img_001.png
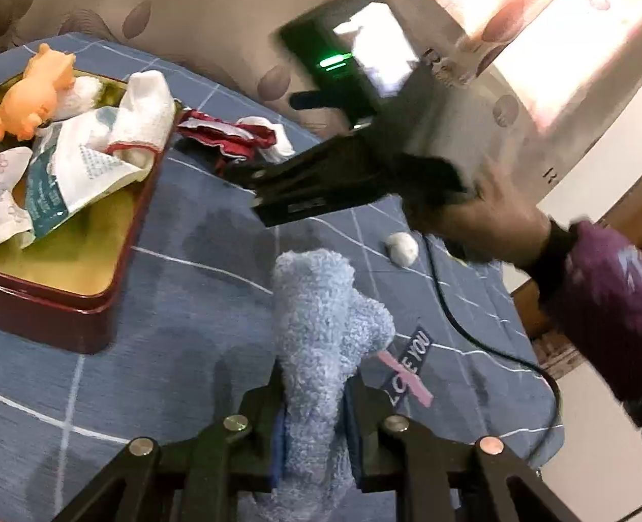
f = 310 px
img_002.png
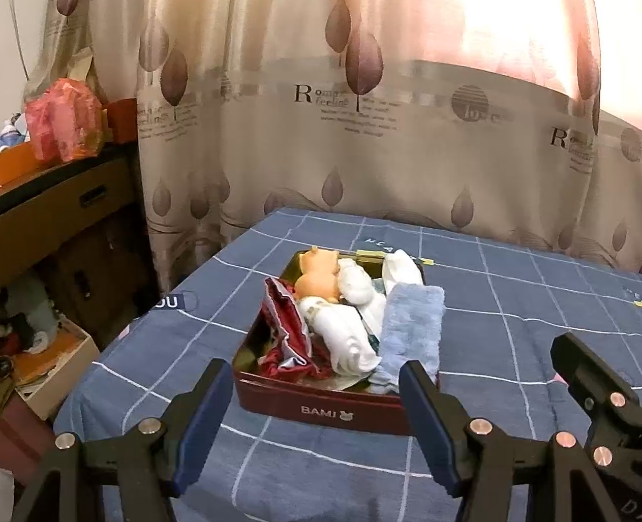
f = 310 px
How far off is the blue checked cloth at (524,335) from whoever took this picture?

13.5 inches

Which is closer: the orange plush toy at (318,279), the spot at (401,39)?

the orange plush toy at (318,279)

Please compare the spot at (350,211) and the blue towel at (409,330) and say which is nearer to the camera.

the blue towel at (409,330)

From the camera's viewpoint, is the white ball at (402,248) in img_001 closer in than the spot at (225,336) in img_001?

no

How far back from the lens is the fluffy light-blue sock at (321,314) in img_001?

3.8 inches

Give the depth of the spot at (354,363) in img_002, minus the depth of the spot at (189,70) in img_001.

-7.3 inches

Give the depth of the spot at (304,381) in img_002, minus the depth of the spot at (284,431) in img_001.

7.0 inches

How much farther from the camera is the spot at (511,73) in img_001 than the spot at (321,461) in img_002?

10.6 inches

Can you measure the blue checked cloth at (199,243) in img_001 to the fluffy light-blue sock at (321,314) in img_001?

6.3 inches

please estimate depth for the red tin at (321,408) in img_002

9.1 inches

